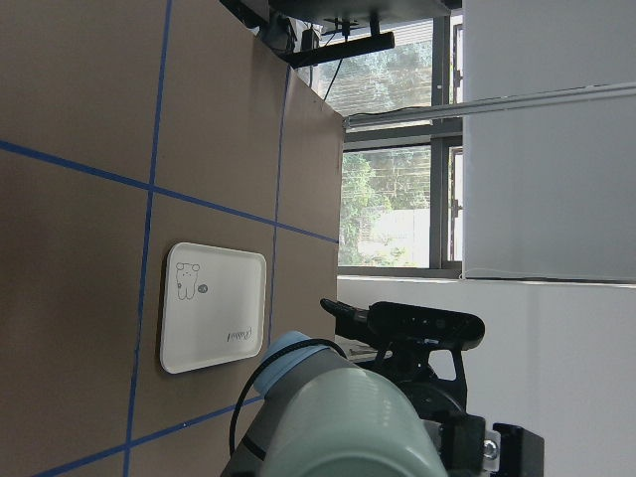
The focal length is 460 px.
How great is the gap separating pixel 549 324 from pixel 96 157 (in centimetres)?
195.4

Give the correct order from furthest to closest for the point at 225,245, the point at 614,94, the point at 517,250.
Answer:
the point at 517,250 > the point at 614,94 > the point at 225,245

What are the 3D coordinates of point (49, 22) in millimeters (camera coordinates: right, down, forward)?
(-341, -277, 582)

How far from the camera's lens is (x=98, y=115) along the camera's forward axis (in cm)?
65.2

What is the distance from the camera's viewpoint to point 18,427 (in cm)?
55.2

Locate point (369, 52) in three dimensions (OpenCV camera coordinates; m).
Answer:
(0.134, -0.493, 1.206)

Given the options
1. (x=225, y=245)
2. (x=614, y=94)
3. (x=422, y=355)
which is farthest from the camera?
(x=614, y=94)

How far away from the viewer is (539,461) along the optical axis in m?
0.26

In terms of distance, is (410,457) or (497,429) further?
(497,429)

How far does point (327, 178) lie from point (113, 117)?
77.4 cm

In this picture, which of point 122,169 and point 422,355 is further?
point 122,169

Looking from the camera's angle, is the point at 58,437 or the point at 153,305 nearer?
the point at 58,437

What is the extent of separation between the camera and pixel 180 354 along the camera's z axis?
804mm

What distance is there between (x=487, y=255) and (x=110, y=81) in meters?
2.01

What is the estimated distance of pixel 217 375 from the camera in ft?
2.96

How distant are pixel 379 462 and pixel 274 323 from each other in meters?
0.95

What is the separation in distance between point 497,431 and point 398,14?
1.13m

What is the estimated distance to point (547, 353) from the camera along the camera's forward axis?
199.3cm

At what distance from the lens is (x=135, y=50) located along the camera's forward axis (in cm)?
71.1

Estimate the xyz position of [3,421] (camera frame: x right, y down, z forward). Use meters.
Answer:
(-0.368, 0.212, 0.535)

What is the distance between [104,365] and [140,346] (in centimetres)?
6.9

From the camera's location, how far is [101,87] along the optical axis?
0.66 meters

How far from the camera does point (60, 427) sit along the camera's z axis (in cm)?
60.1
